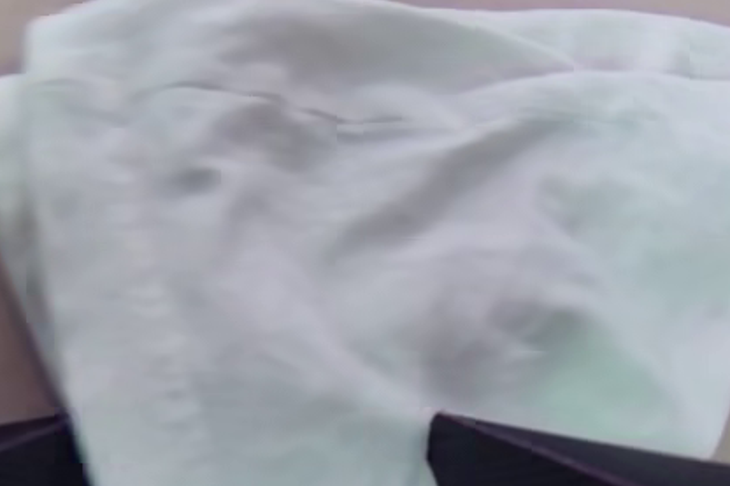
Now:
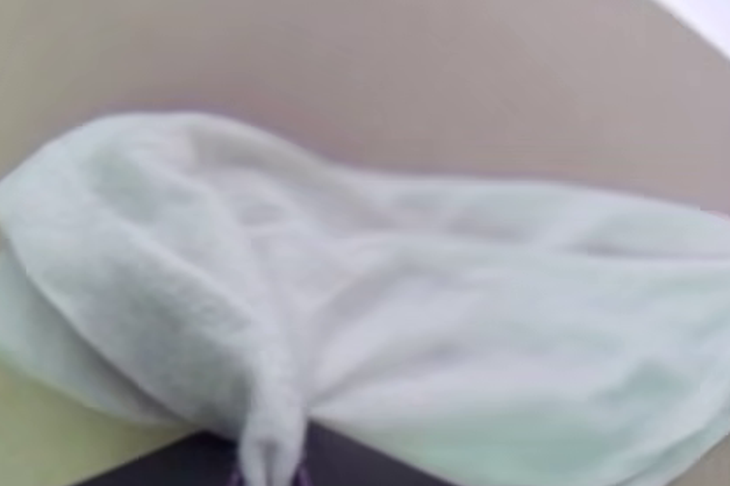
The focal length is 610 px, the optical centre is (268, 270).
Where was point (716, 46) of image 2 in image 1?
out of view
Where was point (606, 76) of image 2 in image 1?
out of view
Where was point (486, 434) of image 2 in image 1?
out of view
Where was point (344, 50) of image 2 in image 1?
out of view
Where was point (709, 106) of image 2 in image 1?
out of view
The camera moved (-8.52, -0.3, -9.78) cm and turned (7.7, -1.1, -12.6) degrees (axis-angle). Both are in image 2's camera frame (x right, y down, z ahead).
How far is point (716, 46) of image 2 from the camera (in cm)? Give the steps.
Match in image 1: out of view, so can't triangulate
Estimated depth ≈ 48.1 cm
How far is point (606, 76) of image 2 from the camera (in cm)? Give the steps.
Match in image 1: out of view, so can't triangulate
Estimated depth ≈ 33.0 cm
